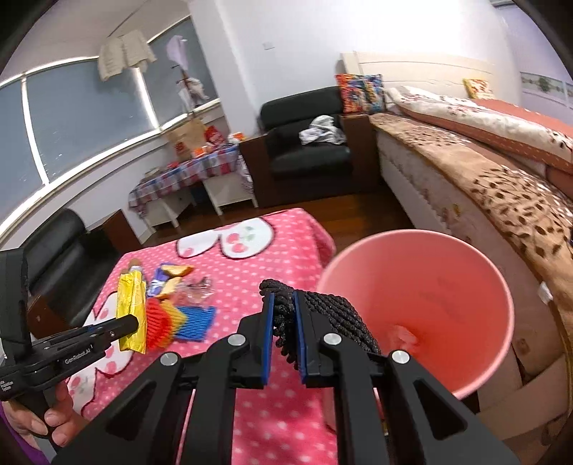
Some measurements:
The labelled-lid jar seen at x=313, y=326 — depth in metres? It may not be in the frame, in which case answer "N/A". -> N/A
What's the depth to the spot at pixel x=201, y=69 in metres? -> It's about 1.580 metres away.
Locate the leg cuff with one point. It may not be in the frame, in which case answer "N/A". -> N/A
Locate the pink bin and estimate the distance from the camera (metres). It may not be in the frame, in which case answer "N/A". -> x=430, y=272, 0.270 metres
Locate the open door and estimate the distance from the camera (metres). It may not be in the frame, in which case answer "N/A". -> N/A
